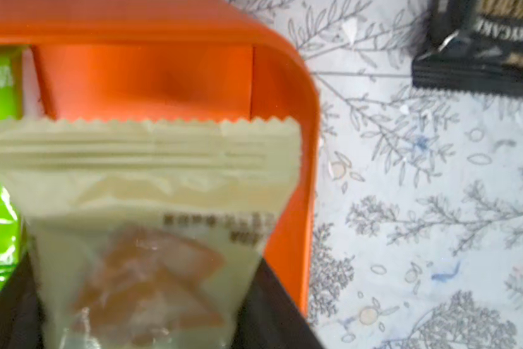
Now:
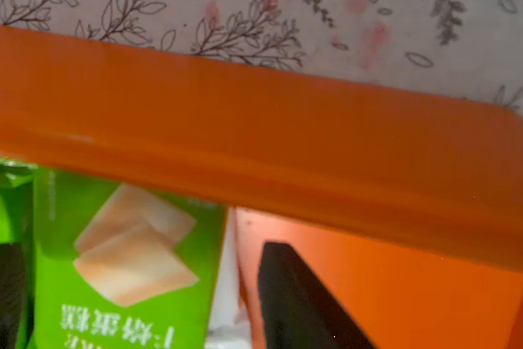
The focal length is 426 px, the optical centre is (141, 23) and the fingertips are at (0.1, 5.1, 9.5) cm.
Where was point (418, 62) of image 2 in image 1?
out of view
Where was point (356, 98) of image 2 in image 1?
[116, 3]
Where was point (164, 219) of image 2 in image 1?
out of view
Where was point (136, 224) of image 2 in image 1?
out of view
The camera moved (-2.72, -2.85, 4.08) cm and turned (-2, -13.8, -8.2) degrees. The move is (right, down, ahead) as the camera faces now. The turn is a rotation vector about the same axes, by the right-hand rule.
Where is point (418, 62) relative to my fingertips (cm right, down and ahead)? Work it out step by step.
Match in image 1: out of view, so can't triangulate
Estimated depth ≈ 11.1 cm
Right of the camera = (x − centre x) × depth ÷ focal length = (418 − 141) × 11.1 ÷ 426 = 7.2 cm
Down from the camera = (y − centre y) × depth ÷ focal length = (62 − 23) × 11.1 ÷ 426 = 1.0 cm
Offset = (right, down, depth) − fingertips = (7.2, 1.0, 11.1) − (0.1, 5.1, 9.5) = (7.1, -4.1, 1.6) cm
Between the fingers? no
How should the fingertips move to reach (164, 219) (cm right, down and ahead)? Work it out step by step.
Match in image 1: out of view, so can't triangulate
Estimated depth ≈ 9.6 cm
Right of the camera ≈ 0.5 cm
Down from the camera ≈ 4.1 cm
Offset = (right, down, depth) − fingertips = (0.5, 4.1, 9.6) − (0.1, 5.1, 9.5) = (0.4, -1.0, 0.1) cm
Between the fingers? yes
